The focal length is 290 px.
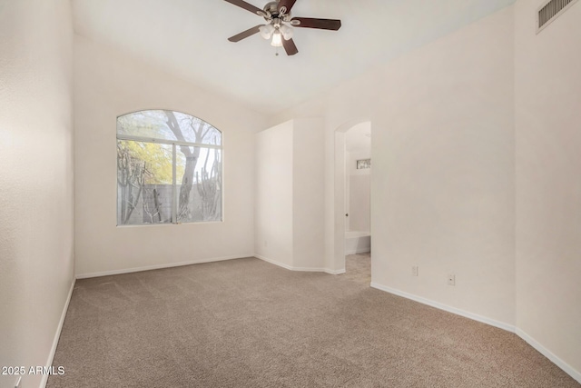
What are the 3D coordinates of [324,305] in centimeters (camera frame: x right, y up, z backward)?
(38, -124, -329)

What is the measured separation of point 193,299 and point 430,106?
3.53 metres

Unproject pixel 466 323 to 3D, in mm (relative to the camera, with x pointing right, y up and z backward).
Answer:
(1691, -1241, -2838)

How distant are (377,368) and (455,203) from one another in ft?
6.16

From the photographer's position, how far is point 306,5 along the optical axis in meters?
3.09

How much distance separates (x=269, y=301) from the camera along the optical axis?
345cm

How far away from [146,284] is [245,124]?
3.45m

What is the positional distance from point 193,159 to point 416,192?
395cm

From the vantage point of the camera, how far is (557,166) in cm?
217

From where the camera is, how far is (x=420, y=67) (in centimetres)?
340

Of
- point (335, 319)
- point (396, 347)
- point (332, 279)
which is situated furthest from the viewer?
point (332, 279)

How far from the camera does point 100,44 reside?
15.1 feet

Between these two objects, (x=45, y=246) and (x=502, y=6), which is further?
(x=502, y=6)

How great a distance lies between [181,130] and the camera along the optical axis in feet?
17.7

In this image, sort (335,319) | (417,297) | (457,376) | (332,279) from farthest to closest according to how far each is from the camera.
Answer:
(332,279)
(417,297)
(335,319)
(457,376)

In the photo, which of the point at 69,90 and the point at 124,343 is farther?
the point at 69,90

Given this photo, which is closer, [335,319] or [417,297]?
[335,319]

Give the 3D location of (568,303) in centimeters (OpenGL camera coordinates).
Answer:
(195, -76, -206)

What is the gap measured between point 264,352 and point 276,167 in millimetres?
3459

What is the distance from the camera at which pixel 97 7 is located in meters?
3.81

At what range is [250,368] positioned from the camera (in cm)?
210

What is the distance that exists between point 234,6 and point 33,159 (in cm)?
258

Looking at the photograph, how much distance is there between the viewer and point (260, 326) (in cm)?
278
